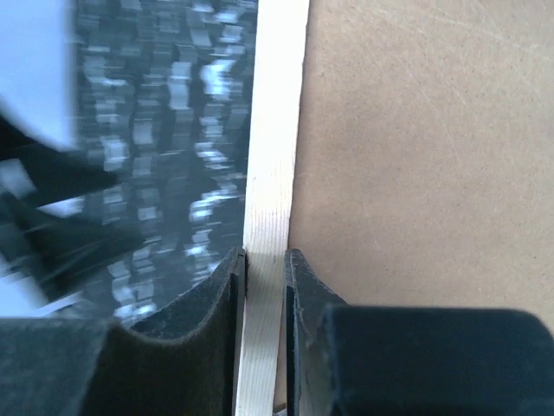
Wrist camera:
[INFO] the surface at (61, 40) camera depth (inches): 19.7
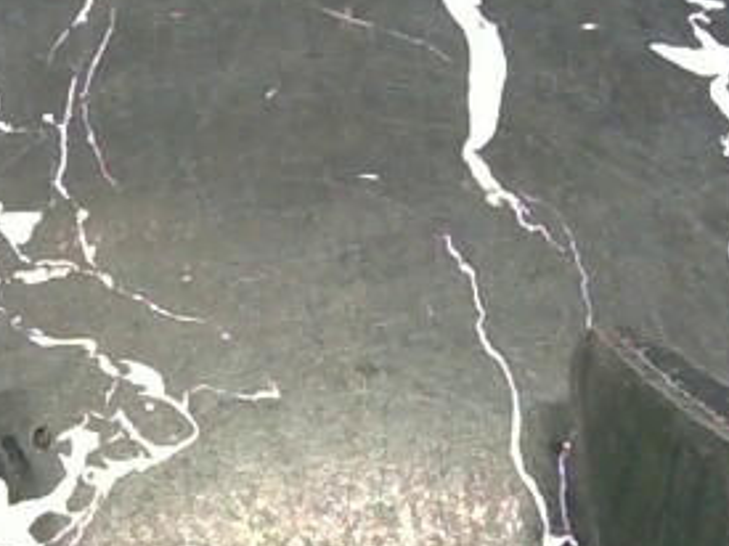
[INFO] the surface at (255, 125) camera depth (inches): 7.4
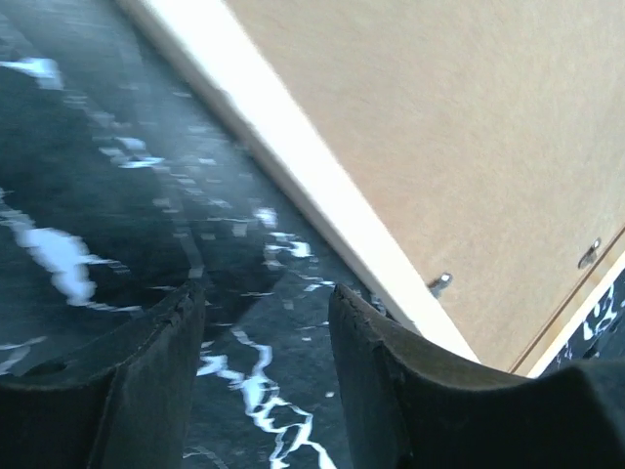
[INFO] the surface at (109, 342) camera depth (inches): 3.4
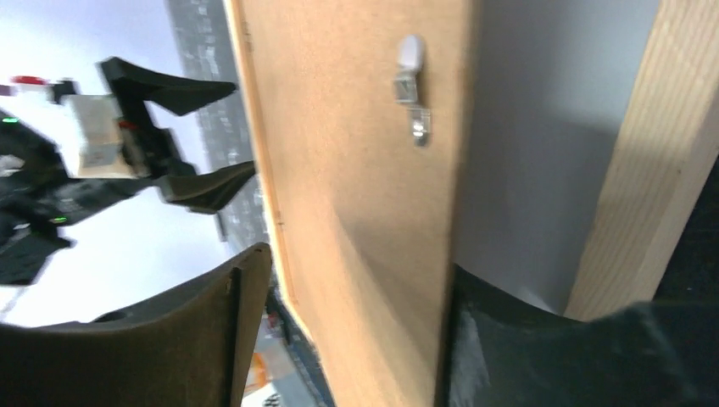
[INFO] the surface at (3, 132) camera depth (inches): 11.2
